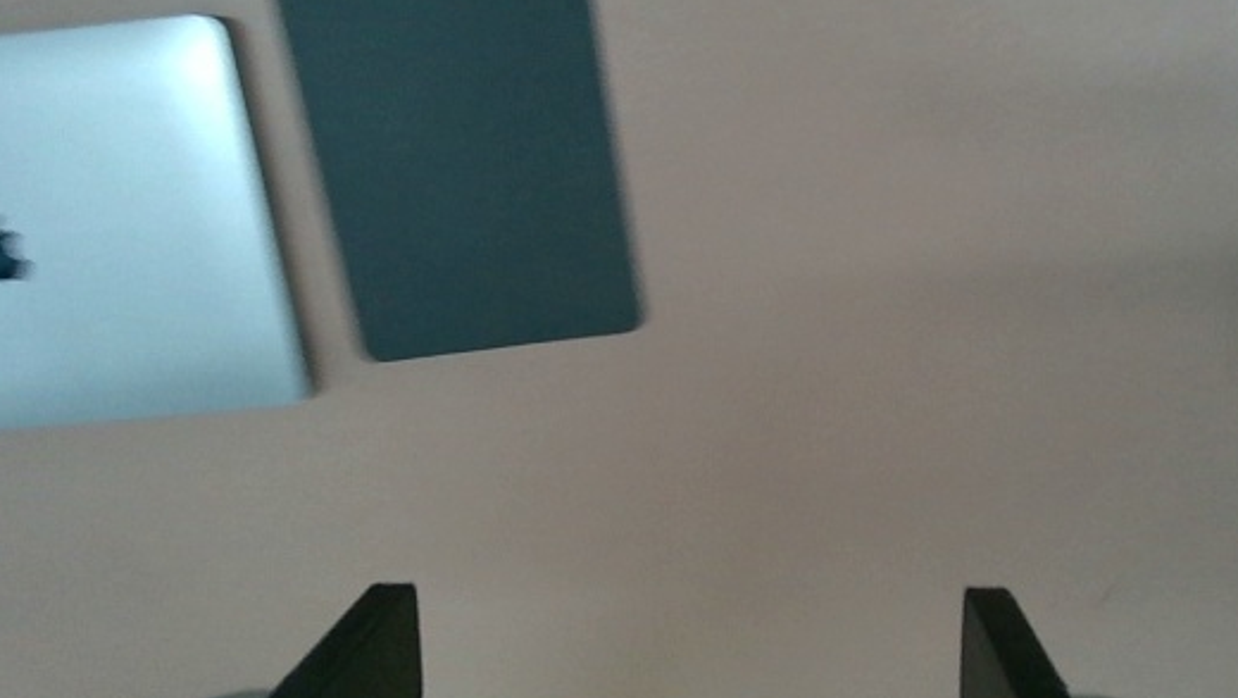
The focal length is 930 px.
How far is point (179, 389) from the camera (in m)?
0.514
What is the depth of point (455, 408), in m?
0.523
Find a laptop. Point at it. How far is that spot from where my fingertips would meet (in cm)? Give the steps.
Where the fingertips would meet: at (690, 635), depth ≈ 16.4 cm
Laptop: at (134, 298), depth ≈ 50.1 cm
Forward = object depth − fingertip depth = 50.1 − 16.4 = 33.7 cm
Right of the fingertips ≈ -32.5 cm
Down from the fingertips ≈ -5.5 cm
Straight-line distance = √(forward² + right² + down²) = √(33.7² + (-32.5)² + (-5.5)²) = 47.1 cm
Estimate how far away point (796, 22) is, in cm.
46.8
